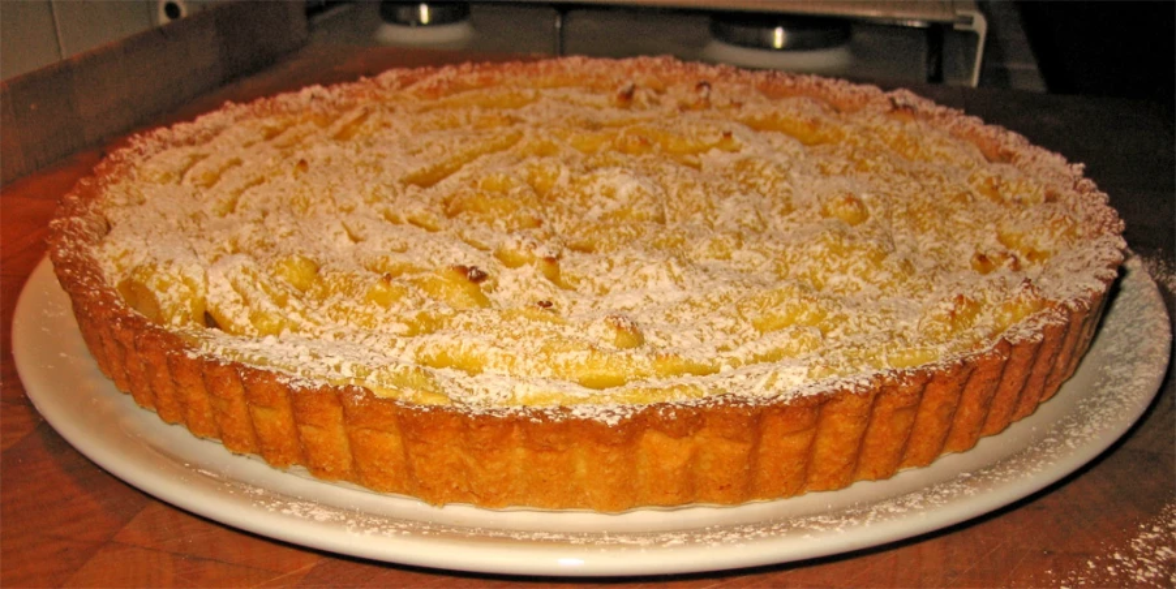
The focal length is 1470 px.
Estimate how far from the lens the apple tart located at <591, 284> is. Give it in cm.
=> About 38.6 cm
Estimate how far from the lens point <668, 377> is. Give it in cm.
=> About 35.5 cm
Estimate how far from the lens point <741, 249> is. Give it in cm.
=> About 39.9 cm
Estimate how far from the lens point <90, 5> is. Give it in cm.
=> About 55.7 cm
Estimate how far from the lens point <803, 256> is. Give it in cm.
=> About 39.4 cm
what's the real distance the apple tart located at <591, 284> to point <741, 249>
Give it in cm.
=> About 4.4 cm
